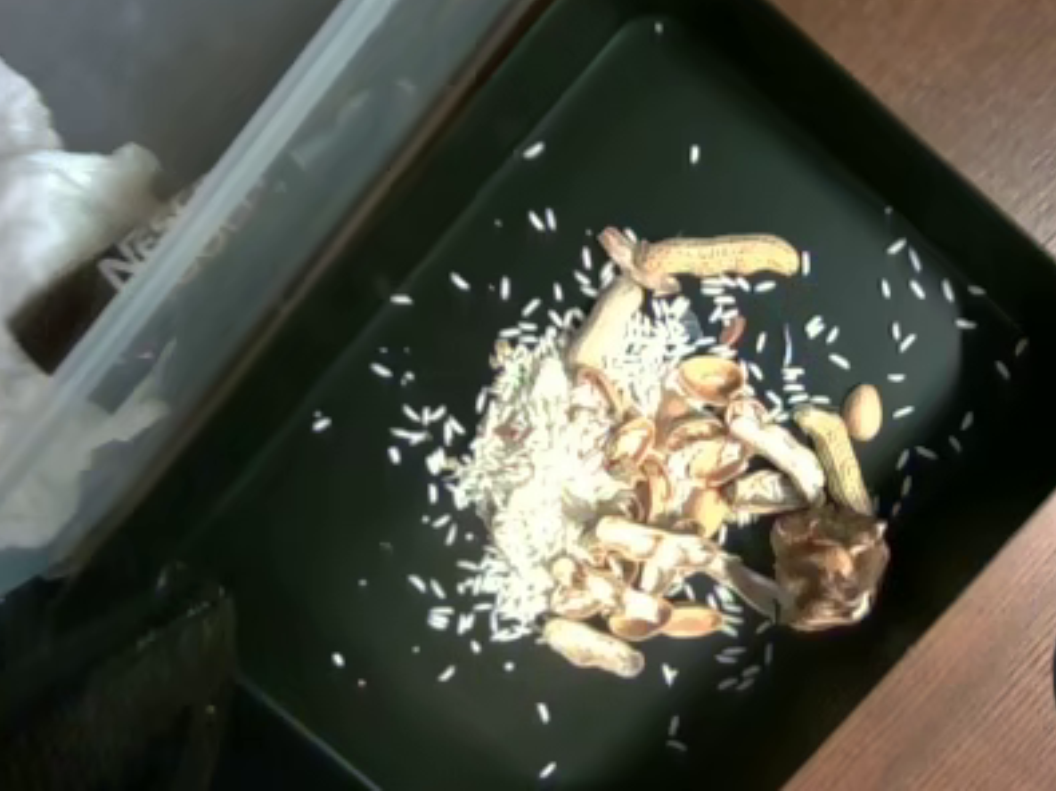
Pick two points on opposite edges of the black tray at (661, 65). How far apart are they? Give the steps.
Real size ~ 20.1 cm
Edge pixels: (362, 217), (874, 682)
Size in the image = sqrt((874 - 362)**2 + (682 - 217)**2) = 692 px
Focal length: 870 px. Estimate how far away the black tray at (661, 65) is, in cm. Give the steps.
Depth = focal length * real size / size in the image = 870 * 20.1 / 692 = 25.3 cm
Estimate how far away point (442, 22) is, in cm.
22.9
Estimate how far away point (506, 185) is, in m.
0.273
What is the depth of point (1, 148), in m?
0.227
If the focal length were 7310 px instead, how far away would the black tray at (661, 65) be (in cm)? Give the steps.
Depth = focal length * real size / size in the image = 7310 * 20.1 / 692 = 212.3 cm
